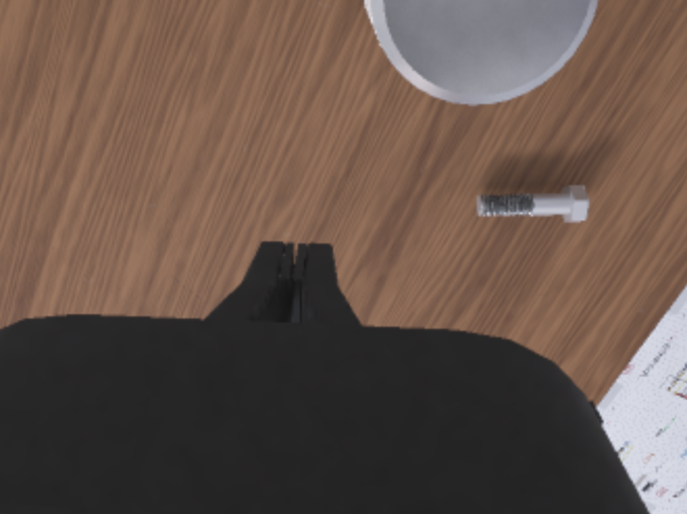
Measured at the fingertips, my distance to the bolt at (538, 202) is 192 millimeters.
The remaining forward travel before the fingers are even with the spot at pixel (454, 317) is 160 millimeters.
The lateral shift required before the jaws line up with the spot at pixel (454, 317) is 81 millimeters right.
